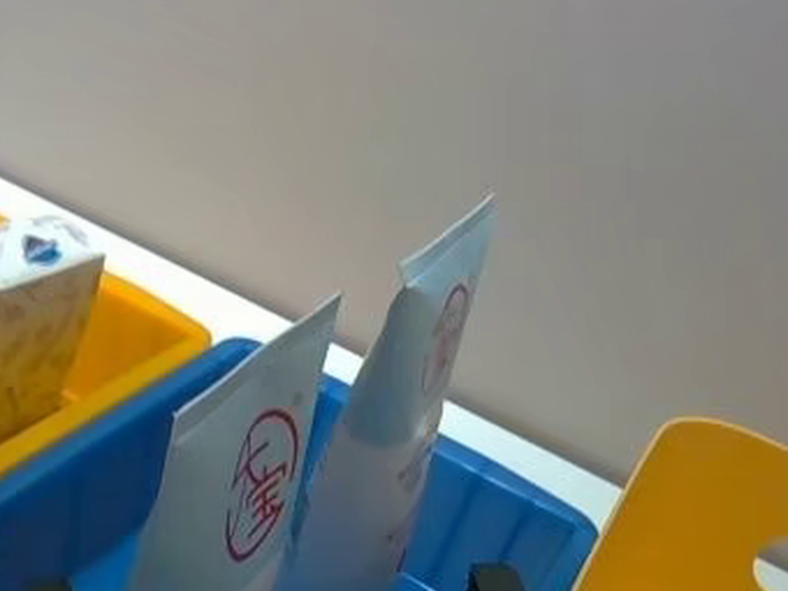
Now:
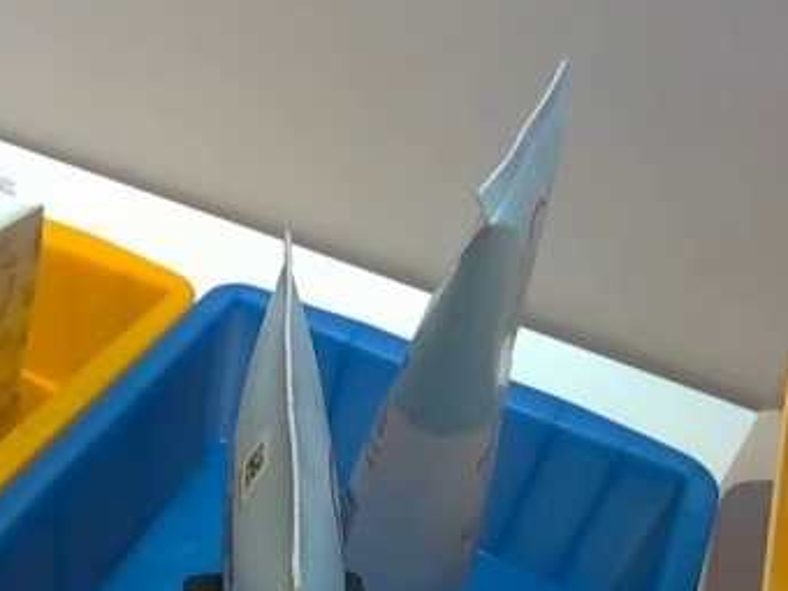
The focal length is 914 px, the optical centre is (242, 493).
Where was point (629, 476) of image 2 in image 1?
[533, 524]
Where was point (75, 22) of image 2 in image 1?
[149, 123]
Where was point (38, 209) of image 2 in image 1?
[100, 258]
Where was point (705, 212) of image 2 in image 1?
[645, 339]
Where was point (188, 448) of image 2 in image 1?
hidden
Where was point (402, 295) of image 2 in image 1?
hidden
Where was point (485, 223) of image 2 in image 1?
[404, 286]
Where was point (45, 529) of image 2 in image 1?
[67, 489]
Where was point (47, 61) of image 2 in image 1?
[122, 151]
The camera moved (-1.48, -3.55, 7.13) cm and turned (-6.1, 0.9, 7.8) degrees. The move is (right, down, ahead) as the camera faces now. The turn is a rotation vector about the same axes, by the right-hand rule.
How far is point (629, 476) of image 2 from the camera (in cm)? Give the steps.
Match in image 1: (533, 524)
Lens distortion: small
Without the rotation = (533, 524) rotated by (6.1, -0.9, -7.8) degrees = (513, 388)
Parallax in x = 513 − 629 = -116 px
Pixels from centre = 513 − 242 = 271 px
Depth = (focal length × move right − pixels from centre × move ahead) / parallax = (914 × (-1.48) − 271 × 7.13) / (-116) = (-1352.72 − 1932.23) / (-116) = -3284.95 / (-116) = 28.3 cm
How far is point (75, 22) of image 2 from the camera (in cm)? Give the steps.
Match in image 1: (149, 123)
Lens distortion: small
Without the rotation = (149, 123) rotated by (6.1, -0.9, -7.8) degrees = (71, 22)
Parallax in x = 71 − 75 = -4 px, too small to triangulate
Depth by eye ≈ 46.6 cm
